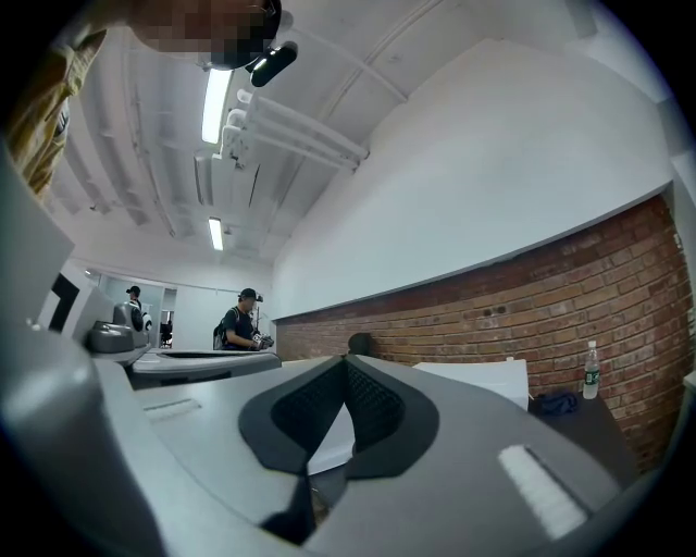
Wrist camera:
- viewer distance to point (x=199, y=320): 2.90 meters
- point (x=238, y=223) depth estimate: 2.81 meters
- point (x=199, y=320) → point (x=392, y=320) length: 4.16 meters
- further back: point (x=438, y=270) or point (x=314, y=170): point (x=314, y=170)
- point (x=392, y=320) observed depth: 1.15 meters
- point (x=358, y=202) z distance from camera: 1.46 meters
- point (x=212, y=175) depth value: 1.32 meters
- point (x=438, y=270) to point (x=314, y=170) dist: 1.96 meters
